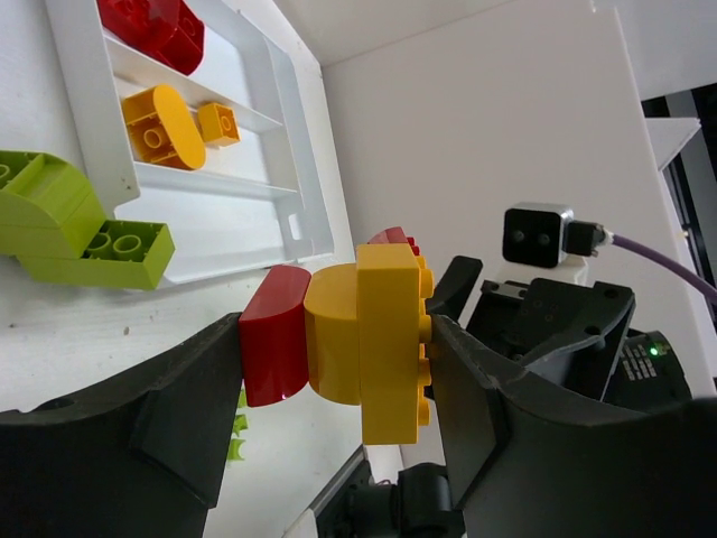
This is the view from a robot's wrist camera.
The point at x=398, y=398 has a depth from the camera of 15cm.
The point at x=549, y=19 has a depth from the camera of 79cm.
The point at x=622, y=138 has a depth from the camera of 75cm.
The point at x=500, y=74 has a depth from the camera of 81cm.
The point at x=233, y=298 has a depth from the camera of 41cm.
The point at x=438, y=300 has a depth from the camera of 27cm.
